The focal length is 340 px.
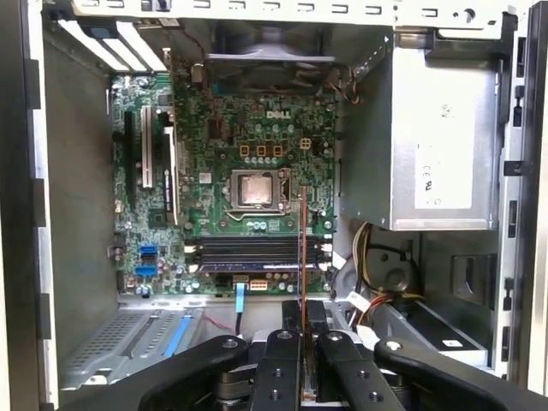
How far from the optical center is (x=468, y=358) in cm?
25.4

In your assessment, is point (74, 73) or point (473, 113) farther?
point (74, 73)

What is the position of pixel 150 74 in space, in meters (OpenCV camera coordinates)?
(-0.134, -0.145, 0.364)

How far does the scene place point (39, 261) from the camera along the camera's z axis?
0.224m

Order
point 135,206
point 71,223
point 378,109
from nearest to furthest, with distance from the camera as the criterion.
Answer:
point 378,109, point 71,223, point 135,206

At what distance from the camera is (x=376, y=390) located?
0.264 feet

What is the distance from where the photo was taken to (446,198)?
0.245 meters

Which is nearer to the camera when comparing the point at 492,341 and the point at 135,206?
the point at 492,341

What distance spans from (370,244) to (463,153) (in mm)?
176

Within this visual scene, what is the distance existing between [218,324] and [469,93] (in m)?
0.342

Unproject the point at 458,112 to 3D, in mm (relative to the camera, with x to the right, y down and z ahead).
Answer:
(132, -69, 241)

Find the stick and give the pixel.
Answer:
(303, 249)

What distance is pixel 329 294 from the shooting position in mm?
399

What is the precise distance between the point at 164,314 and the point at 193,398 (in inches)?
11.94

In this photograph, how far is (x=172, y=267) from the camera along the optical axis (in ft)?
1.243

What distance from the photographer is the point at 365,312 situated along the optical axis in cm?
36.8

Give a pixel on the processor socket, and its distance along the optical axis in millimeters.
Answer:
[254, 190], 374 millimeters

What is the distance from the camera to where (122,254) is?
372mm
